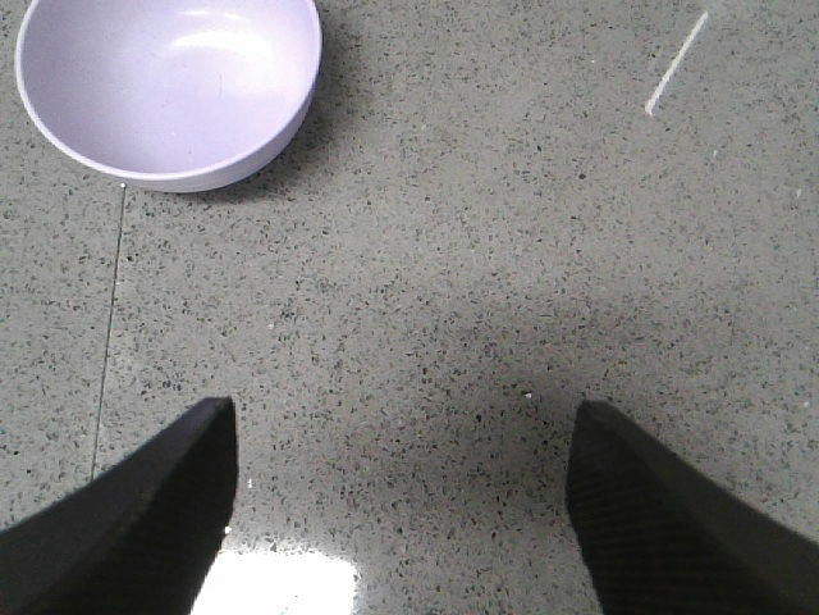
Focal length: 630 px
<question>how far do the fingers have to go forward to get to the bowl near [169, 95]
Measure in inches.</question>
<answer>9.6</answer>
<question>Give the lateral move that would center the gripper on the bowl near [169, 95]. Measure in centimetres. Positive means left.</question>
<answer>12.1</answer>
